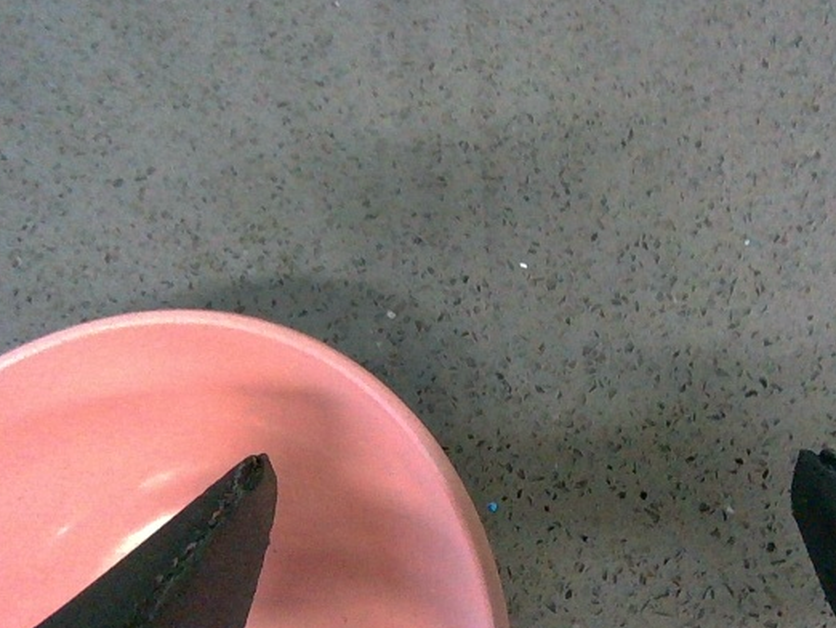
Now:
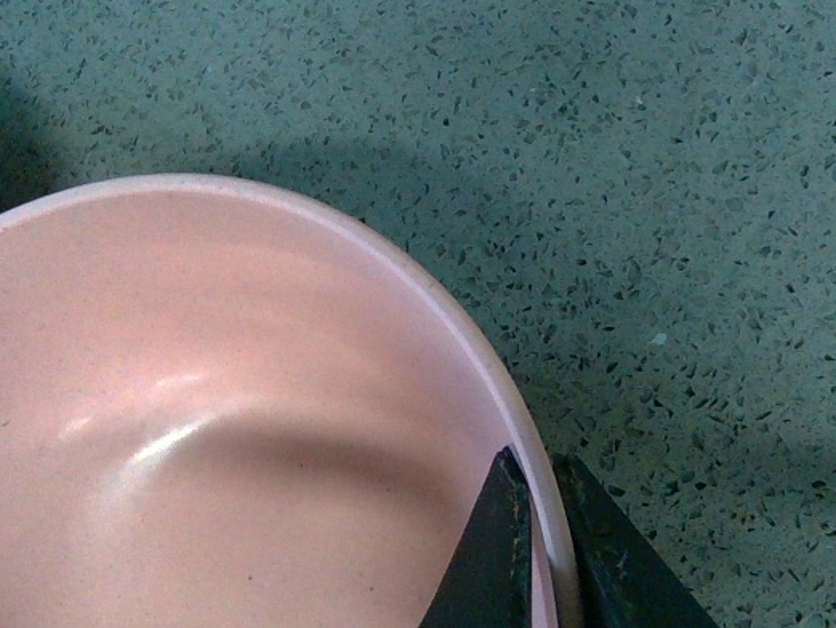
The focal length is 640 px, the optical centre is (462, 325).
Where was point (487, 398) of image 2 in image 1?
moved
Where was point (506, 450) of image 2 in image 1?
on the gripper
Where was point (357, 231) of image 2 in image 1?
moved
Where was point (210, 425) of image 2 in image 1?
out of view
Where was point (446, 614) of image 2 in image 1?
on the gripper
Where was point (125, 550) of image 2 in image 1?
out of view
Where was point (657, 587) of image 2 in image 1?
on the gripper
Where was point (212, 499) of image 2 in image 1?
out of view
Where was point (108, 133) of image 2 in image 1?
out of view
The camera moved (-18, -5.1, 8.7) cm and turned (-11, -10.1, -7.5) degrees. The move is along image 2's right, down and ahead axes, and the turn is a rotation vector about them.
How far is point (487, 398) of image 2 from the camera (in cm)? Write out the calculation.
In image 1: it moved, so can't triangulate
Depth by eye ~ 9.0 cm
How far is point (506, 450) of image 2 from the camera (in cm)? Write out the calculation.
In image 1: it moves with the camera, so can't triangulate
Depth by eye ~ 9.3 cm
